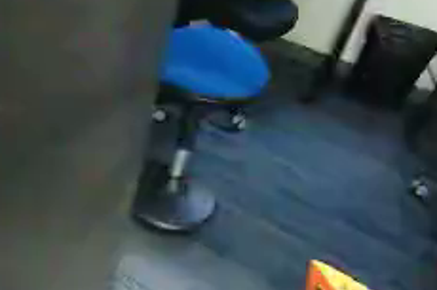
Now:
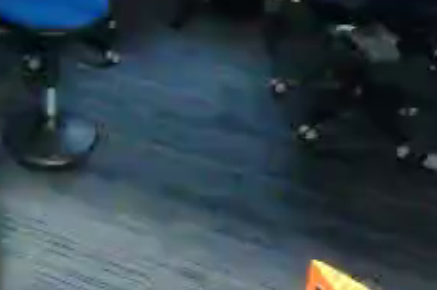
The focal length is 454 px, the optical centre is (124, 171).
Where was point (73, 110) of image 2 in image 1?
[196, 175]
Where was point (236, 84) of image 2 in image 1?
[371, 178]
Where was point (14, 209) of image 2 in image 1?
[119, 266]
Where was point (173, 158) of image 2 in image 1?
[294, 247]
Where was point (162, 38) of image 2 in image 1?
[292, 112]
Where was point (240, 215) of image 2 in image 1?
out of view
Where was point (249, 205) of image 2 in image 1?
out of view
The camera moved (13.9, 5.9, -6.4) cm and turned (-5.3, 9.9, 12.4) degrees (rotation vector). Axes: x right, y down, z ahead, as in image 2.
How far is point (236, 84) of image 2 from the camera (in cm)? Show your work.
Same point in image 1: (371, 178)
Lens distortion: small
Corrected for the turn = (371, 178) rotated by (5.3, -9.9, -12.4) degrees = (271, 95)
Shift in x = 271 - 236 = 35 px
Pixels from centre = 271 - 124 = 147 px
Depth = (focal length * move right - pixels from centre * move ahead) / shift = (454 * 13.9 - 147 * (-6.4)) / 35 = (6310.6 - (-940.8)) / 35 = 7251.4 / 35 = 207.2 cm
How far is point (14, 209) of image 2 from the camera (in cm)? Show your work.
Same point in image 1: (119, 266)
Lens distortion: small
Corrected for the turn = (119, 266) rotated by (5.3, -9.9, -12.4) degrees = (57, 231)
Shift in x = 57 - 14 = 43 px
Pixels from centre = 57 - 124 = -67 px
Depth = (focal length * move right - pixels from centre * move ahead) / shift = (454 * 13.9 - (-67) * (-6.4)) / 43 = (6310.6 - 428.8) / 43 = 5881.8 / 43 = 136.8 cm
